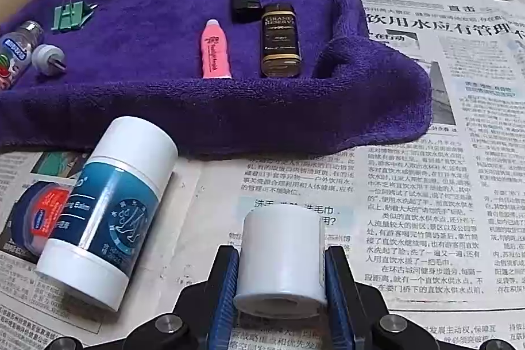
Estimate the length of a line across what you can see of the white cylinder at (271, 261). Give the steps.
Physical size ≈ 2.6 cm
Edge pixels: (239, 261), (323, 261)
Size in the image = 323 − 239 = 84 px
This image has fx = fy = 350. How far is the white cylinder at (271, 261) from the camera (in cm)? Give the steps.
Depth = focal length × physical size ÷ size in the image = 350 × 2.6 ÷ 84 = 10.8 cm
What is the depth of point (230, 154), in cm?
16.8
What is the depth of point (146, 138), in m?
0.136
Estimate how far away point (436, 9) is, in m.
0.252
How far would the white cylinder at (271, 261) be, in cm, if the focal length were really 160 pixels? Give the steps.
Depth = focal length × physical size ÷ size in the image = 160 × 2.6 ÷ 84 = 5.0 cm
